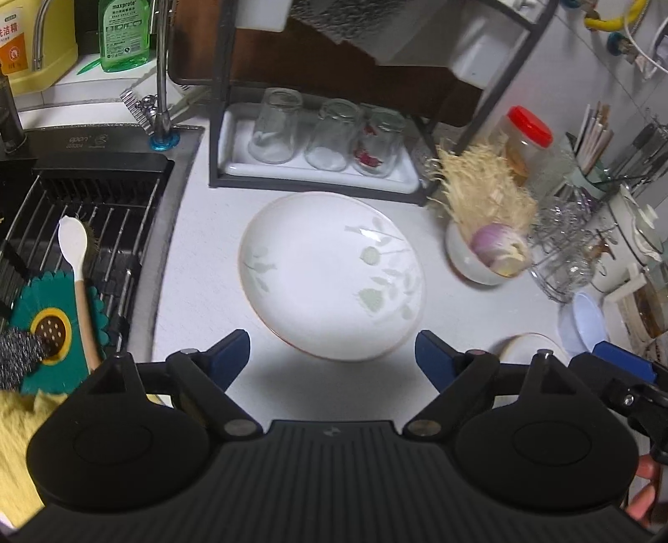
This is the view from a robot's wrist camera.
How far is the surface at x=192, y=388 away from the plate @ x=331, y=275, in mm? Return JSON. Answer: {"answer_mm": 249}
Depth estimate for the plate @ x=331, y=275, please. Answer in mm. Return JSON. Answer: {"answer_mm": 320}
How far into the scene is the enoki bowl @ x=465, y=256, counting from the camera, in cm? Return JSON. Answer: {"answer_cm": 33}
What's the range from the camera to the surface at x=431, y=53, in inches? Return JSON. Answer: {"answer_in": 10}
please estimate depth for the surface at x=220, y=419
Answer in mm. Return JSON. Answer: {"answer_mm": 62}
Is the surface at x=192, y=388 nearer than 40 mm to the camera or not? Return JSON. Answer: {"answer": false}
